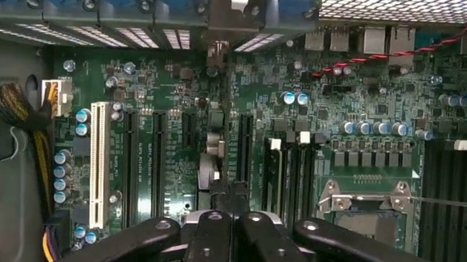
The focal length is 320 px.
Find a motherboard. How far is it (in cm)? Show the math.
Position in the image: (323, 141)
Endpoints: (54, 142), (423, 145)
Apparent size = sqrt((423 - 54)**2 + (145 - 142)**2) = 369 px
True size ~ 27.3 cm
Depth = focal length * true size / apparent size = 320 * 27.3 / 369 = 23.7 cm
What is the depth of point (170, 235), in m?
0.094
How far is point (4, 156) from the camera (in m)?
0.176
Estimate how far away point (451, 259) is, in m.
0.242
